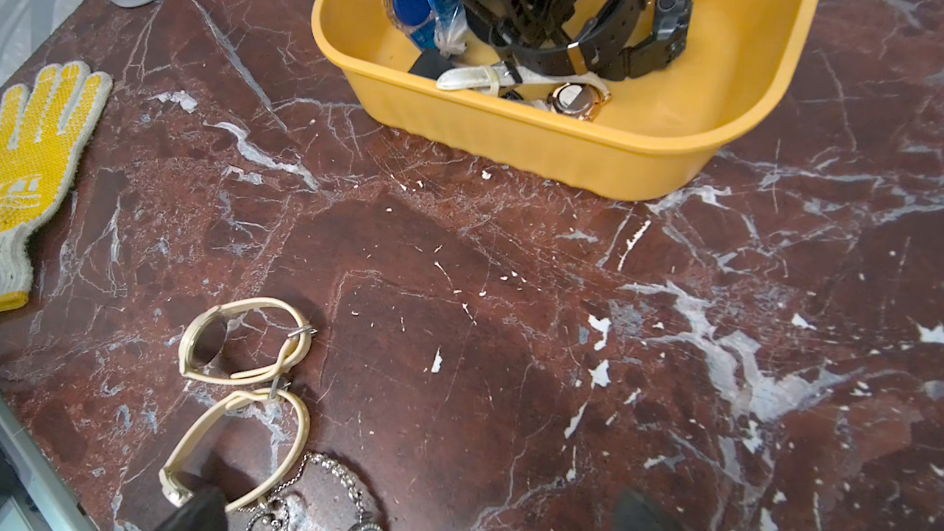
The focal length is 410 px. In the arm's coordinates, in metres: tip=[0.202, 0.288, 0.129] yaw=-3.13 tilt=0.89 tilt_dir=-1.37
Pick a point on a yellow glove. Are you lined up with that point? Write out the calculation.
Yellow glove: at (0, 202)
Going straight down, the gripper lands at: (474, 486)
Error right in the picture ~ -0.377 m
Error up in the picture ~ 0.188 m
Picture right, in the arm's axes = (cos(yaw), sin(yaw)) = (cos(-3.13), sin(-3.13)) = (-1.000, -0.012)
Picture up, in the arm's axes = (-sin(yaw), cos(yaw)) = (0.012, -1.000)
Move = error right * picture right + error up * picture up = -0.377 * (-1.000, -0.012) + 0.188 * (0.012, -1.000) = (0.379, -0.183) m
Target = tip + move = (0.202, 0.288) + (0.379, -0.183) = (0.581, 0.105) m
Distance to move = sqrt(0.379**2 + (-0.183)**2) = 0.421 m
Lined up (within 0.02 m)? 0.421 >= 0.02, so no
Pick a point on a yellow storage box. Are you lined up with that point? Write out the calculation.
Yellow storage box: at (671, 116)
Going straight down, the gripper lands at: (474, 486)
Error right in the picture ~ 0.125 m
Error up in the picture ~ 0.186 m
Picture right, in the arm's axes = (cos(yaw), sin(yaw)) = (cos(-3.13), sin(-3.13)) = (-1.000, -0.012)
Picture up, in the arm's axes = (-sin(yaw), cos(yaw)) = (0.012, -1.000)
Move = error right * picture right + error up * picture up = 0.125 * (-1.000, -0.012) + 0.186 * (0.012, -1.000) = (-0.123, -0.188) m
Target = tip + move = (0.202, 0.288) + (-0.123, -0.188) = (0.079, 0.100) m
Distance to move = sqrt((-0.123)**2 + (-0.188)**2) = 0.225 m
Lined up (within 0.02 m)? 0.225 >= 0.02, so no
